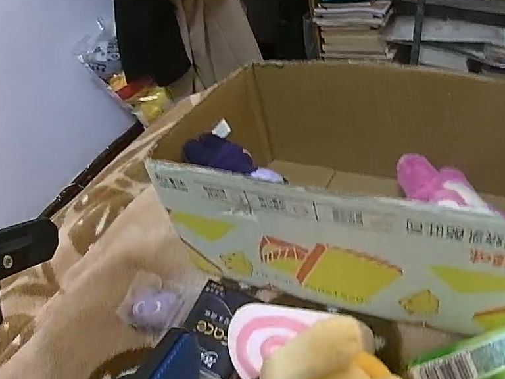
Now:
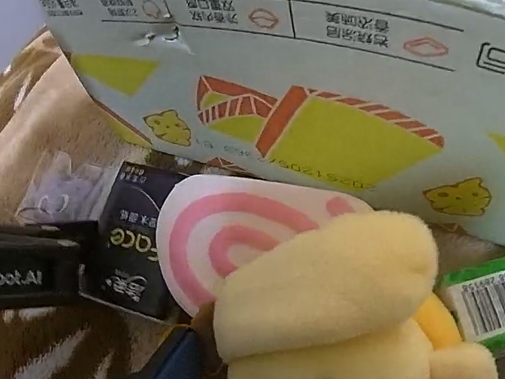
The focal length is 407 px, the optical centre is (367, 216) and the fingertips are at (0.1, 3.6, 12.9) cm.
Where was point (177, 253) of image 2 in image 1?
[240, 347]
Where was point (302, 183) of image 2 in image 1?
[323, 302]
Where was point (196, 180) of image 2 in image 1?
[255, 306]
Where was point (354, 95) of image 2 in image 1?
[350, 248]
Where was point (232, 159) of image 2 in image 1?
[279, 285]
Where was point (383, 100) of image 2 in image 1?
[366, 250]
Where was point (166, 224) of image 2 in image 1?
[235, 328]
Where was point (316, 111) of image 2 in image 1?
[330, 257]
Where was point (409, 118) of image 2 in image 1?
[381, 259]
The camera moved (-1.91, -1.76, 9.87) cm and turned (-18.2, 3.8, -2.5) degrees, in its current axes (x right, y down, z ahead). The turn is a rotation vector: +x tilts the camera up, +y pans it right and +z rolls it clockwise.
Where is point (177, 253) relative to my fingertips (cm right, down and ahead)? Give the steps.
Match in image 1: (240, 347)
Lens distortion: too large to triangulate
Estimated depth ~ 12.3 cm
Right of the camera ~ -6.3 cm
Down from the camera ~ 1.2 cm
Offset = (right, down, depth) - fingertips = (-6.3, 1.2, 12.3) - (0.1, 3.6, 12.9) = (-6.4, -2.4, -0.6) cm
If I closed now, would that point be between the fingertips? no
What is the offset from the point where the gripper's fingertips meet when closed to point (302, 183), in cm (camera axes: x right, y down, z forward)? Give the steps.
Match in image 1: (323, 302)
Lens distortion: too large to triangulate
Estimated depth ~ 17.3 cm
Right of the camera = (x - centre x) * depth / focal length = (302 - 367) * 17.3 / 407 = -2.8 cm
Down from the camera = (y - centre y) * depth / focal length = (183 - 216) * 17.3 / 407 = -1.4 cm
Offset = (right, down, depth) - fingertips = (-2.8, -1.4, 17.3) - (0.1, 3.6, 12.9) = (-2.9, -5.0, 4.4) cm
If I closed now, would that point be between the fingertips? no
